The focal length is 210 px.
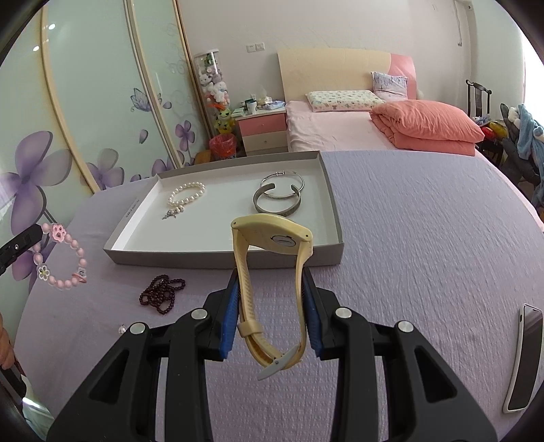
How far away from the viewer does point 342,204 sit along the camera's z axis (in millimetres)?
279

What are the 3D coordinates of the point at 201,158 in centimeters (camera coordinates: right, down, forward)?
(-62.9, -56.1, 176.0)

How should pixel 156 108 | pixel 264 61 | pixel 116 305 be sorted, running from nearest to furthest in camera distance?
pixel 116 305, pixel 156 108, pixel 264 61

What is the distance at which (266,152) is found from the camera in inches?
78.17

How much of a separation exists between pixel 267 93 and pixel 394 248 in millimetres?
2148

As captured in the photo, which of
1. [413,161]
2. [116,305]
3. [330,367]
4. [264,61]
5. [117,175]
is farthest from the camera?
[264,61]

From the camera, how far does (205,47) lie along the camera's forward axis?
1.507 metres

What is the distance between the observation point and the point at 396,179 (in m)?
0.304

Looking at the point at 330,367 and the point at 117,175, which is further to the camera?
the point at 117,175

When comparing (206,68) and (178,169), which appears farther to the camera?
(206,68)

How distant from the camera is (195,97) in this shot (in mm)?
1786

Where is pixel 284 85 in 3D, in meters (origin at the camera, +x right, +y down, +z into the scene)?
(0.120, -1.328, 1.756)

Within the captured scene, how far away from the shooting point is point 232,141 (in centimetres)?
185.2

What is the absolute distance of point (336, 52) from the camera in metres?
1.484

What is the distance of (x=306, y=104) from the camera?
1.727 metres

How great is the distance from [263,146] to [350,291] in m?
1.933

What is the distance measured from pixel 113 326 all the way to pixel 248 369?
18.1cm

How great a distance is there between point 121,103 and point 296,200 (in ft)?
4.201

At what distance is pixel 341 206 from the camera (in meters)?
0.277

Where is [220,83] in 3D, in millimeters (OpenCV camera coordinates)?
(-492, -1317, 1655)

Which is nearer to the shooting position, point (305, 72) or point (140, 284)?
point (140, 284)

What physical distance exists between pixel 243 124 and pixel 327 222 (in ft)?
5.964

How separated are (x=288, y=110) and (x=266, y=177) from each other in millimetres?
1618
